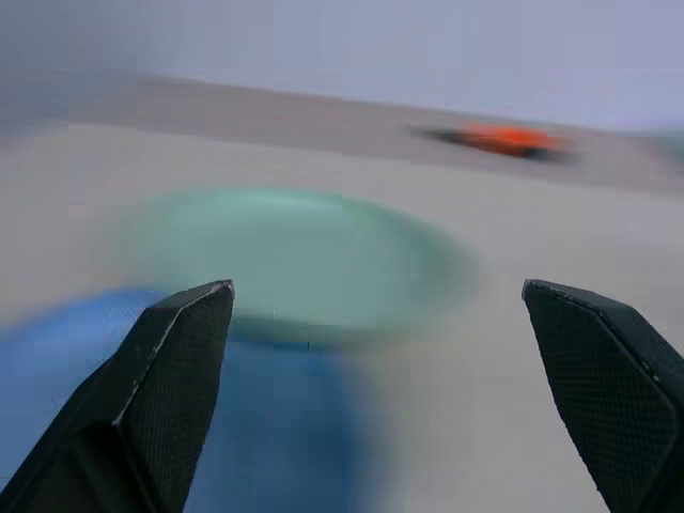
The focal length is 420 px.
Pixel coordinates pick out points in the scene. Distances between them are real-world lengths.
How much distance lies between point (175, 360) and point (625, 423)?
74 millimetres

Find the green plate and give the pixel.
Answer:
[294, 261]

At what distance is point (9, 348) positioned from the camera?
0.18 meters

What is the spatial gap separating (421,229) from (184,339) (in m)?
0.26

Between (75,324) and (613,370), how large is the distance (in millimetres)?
208

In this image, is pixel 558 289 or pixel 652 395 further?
pixel 558 289

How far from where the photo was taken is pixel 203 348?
8.2cm

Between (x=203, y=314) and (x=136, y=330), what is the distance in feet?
0.05

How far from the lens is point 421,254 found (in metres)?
0.29

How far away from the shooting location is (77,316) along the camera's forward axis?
194mm

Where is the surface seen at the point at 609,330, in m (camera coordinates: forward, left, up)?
(0.071, -0.046, -0.013)

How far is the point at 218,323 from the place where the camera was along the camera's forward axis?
9.3 cm

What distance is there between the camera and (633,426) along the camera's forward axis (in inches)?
2.55

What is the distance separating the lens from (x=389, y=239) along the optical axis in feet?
1.00

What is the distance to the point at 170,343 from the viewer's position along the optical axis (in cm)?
6.9

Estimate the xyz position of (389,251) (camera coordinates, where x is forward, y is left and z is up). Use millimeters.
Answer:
(293, -32, 4)

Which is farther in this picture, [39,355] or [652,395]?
[39,355]

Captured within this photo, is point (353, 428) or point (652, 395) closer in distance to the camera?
point (652, 395)
